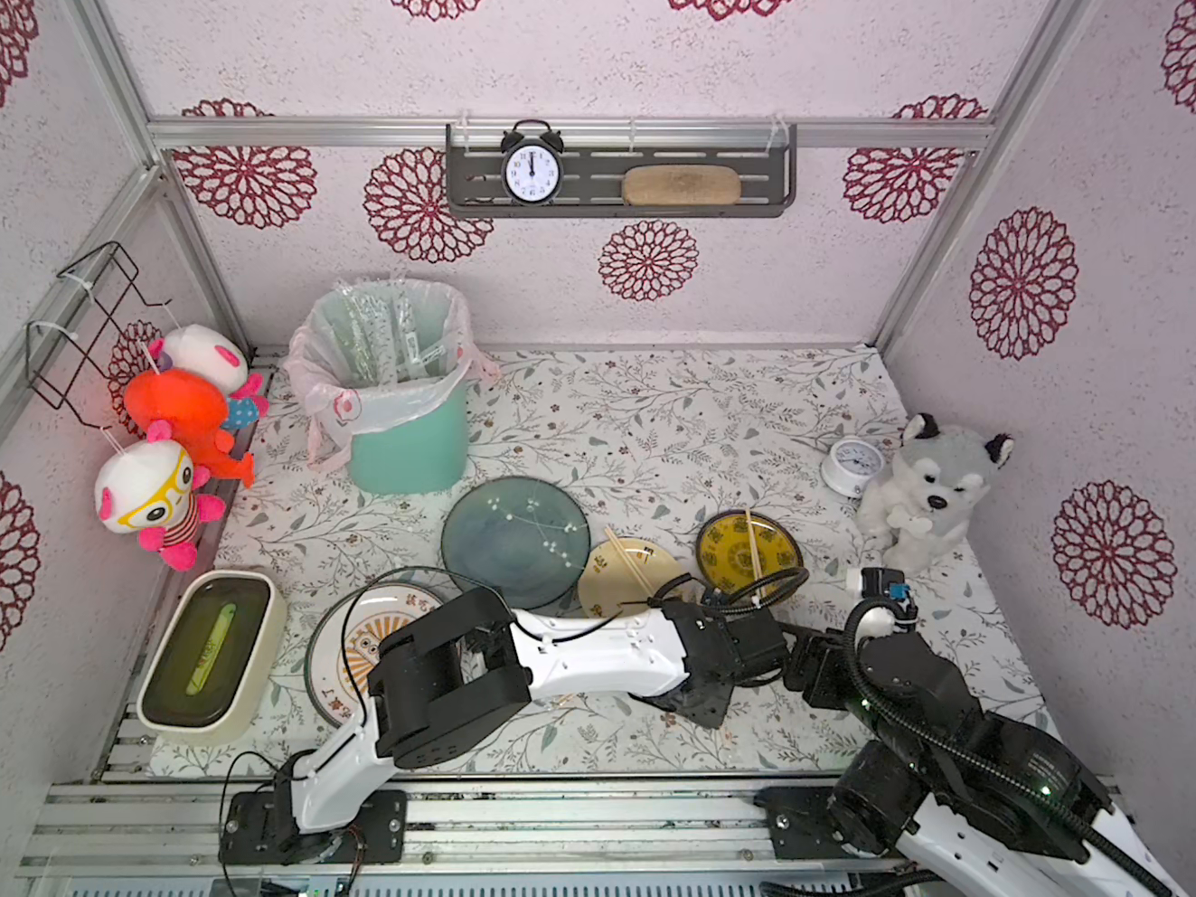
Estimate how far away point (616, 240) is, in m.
1.117
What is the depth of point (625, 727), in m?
0.828
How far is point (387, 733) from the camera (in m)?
0.503
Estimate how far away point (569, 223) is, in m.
1.095
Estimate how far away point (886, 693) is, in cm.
54.3
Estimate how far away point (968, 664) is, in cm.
87.6
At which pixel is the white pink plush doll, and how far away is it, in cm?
(204, 349), 95.4 cm
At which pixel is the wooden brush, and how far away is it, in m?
(641, 185), 0.926 m
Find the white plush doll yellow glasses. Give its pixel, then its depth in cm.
(168, 509), 83.6 cm
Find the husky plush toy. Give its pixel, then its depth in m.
(919, 508), 0.861 m
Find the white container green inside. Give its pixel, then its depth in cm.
(213, 616), 86.6 cm
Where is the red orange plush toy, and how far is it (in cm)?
(172, 400), 91.3 cm
